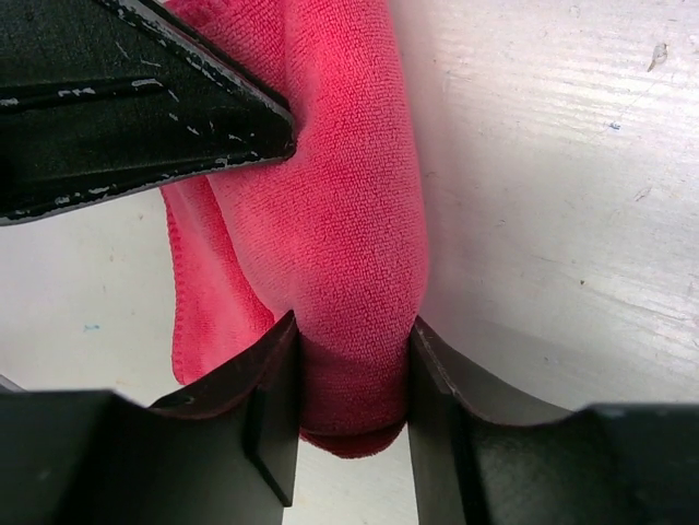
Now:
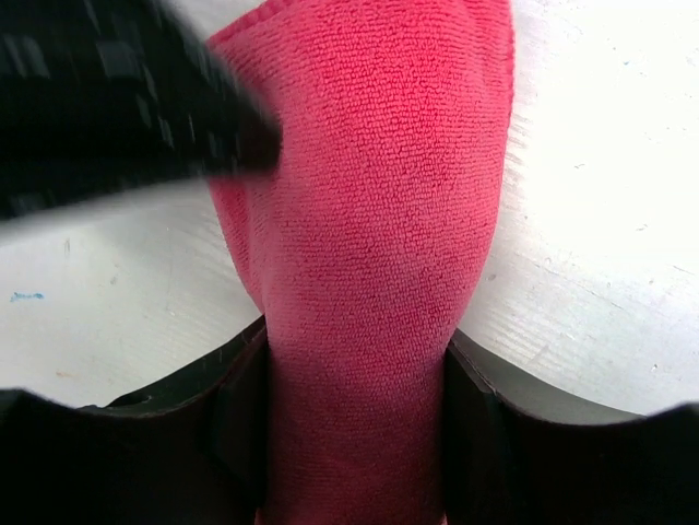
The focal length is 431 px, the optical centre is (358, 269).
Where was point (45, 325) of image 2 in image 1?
[105, 348]
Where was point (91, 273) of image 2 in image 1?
[121, 309]
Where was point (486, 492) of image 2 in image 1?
on the gripper
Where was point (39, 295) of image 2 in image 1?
[97, 326]
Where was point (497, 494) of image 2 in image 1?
on the gripper
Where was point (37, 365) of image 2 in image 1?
[106, 377]
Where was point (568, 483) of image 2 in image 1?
on the gripper
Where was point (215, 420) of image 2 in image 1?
on the gripper
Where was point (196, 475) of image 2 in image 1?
on the gripper
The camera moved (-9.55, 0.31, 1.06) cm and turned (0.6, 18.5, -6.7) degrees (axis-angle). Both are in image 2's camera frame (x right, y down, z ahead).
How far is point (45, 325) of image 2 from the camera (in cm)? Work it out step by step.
In image 1: (105, 348)
Lens distortion: small
Corrected for the turn = (105, 348) rotated by (-0.6, -18.5, 6.7) degrees = (-149, 329)
Disparity in x = -149 − 45 = -194 px
Pixels from centre = -149 − 358 = -507 px
Depth = (focal length × move right − pixels from centre × move ahead) / disparity = (431 × (-9.55) − (-507) × 1.06) / (-194) = (-4116.05 − (-537.42)) / (-194) = -3578.63 / (-194) = 18.4 cm
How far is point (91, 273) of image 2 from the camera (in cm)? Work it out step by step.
In image 1: (121, 309)
Lens distortion: small
Corrected for the turn = (121, 309) rotated by (-0.6, -18.5, 6.7) degrees = (-114, 280)
Disparity in x = -114 − 91 = -205 px
Pixels from centre = -114 − 358 = -472 px
Depth = (focal length × move right − pixels from centre × move ahead) / disparity = (431 × (-9.55) − (-472) × 1.06) / (-205) = (-4116.05 − (-500.32)) / (-205) = -3615.73 / (-205) = 17.6 cm
